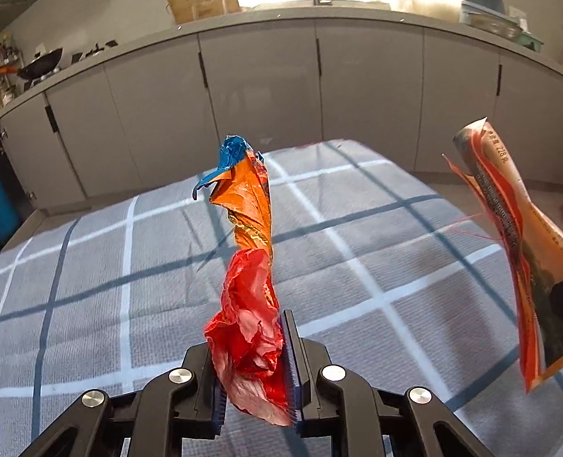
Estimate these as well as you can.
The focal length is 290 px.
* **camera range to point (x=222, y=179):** 6.1 in
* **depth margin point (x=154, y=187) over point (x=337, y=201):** 37.4 in
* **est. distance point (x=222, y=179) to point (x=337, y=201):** 7.9 in
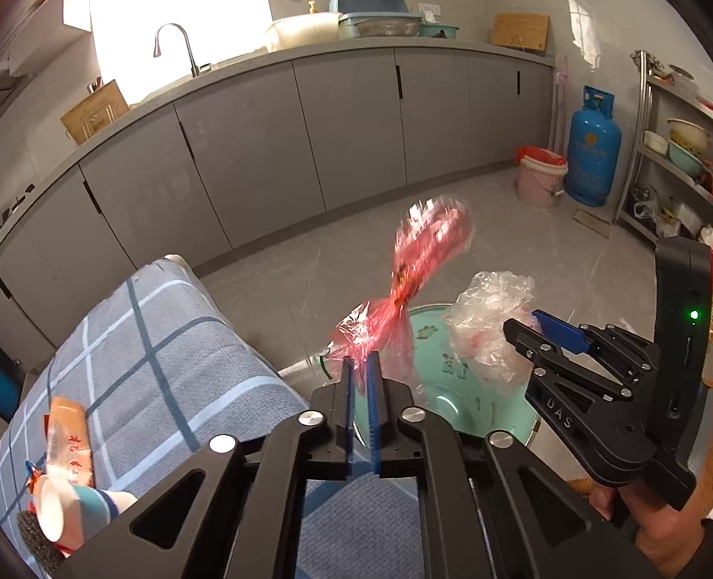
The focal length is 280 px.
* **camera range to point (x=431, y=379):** 16.1 in
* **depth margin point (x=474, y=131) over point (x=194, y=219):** 10.1 in
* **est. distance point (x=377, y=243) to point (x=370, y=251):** 2.2 in
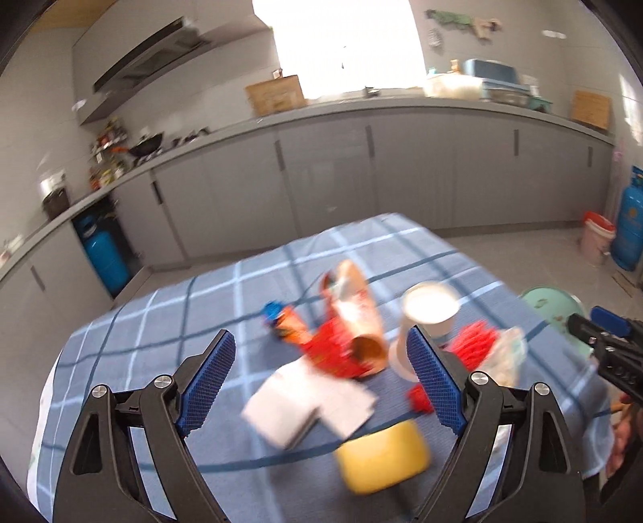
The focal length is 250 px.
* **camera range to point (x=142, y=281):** 60.9 in
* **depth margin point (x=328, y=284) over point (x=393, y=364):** 3.6 in
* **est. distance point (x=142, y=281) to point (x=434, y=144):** 82.3 in
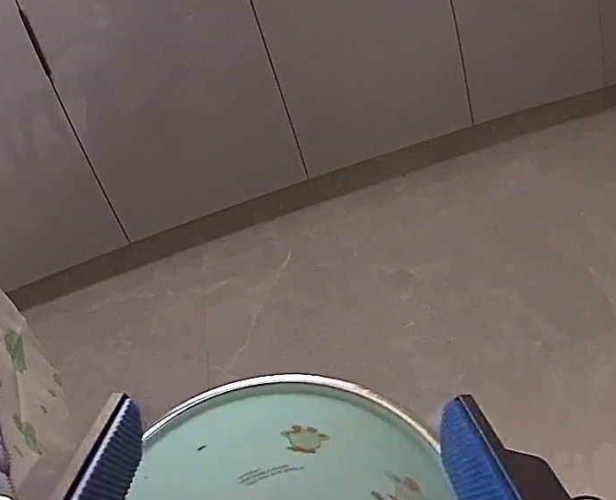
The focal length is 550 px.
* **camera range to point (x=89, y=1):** 35.4 in
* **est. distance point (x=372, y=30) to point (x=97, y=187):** 25.9 in
